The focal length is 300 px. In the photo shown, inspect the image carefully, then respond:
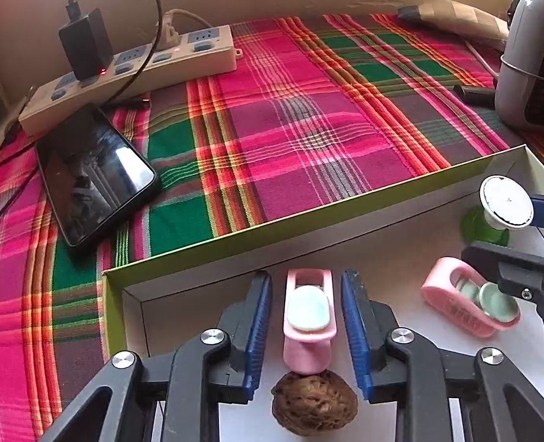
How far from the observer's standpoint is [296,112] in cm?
21.5

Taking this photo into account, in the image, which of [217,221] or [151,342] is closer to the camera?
[151,342]

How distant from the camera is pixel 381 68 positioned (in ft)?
0.843

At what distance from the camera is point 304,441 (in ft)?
0.329

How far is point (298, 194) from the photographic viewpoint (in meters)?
0.171

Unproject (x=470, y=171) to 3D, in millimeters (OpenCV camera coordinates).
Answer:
(109, -26, 137)

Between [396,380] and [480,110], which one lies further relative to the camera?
[480,110]

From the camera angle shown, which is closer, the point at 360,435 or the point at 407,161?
the point at 360,435

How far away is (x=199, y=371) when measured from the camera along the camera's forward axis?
0.227ft

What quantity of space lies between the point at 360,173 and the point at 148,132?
0.165m

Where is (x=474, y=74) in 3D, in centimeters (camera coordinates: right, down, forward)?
(22.8, -16.6, 25.4)

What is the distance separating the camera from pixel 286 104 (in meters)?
0.222

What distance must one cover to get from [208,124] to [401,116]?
0.493 feet

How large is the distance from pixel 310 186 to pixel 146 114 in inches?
6.37

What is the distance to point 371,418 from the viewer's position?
0.103 metres

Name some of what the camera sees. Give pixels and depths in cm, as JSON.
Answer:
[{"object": "brown wrinkled nut", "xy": [314, 403], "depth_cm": 8.7}, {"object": "white power strip", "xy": [176, 70], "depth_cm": 24.7}, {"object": "black phone", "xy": [97, 175], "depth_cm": 18.4}]

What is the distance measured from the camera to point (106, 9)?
0.289 meters

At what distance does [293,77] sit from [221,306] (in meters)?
0.208
